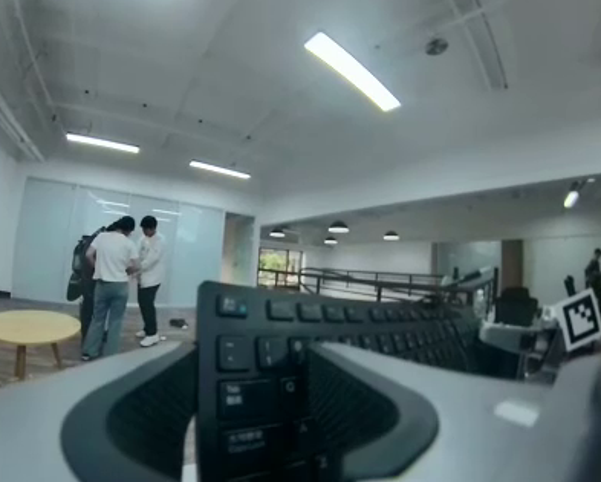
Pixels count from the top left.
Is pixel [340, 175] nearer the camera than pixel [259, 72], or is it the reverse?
pixel [259, 72]
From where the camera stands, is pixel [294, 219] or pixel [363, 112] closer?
pixel [363, 112]
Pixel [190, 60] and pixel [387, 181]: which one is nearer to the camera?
pixel [190, 60]
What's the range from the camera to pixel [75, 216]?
~2.84 m
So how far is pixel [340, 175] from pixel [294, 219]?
~1.30 m
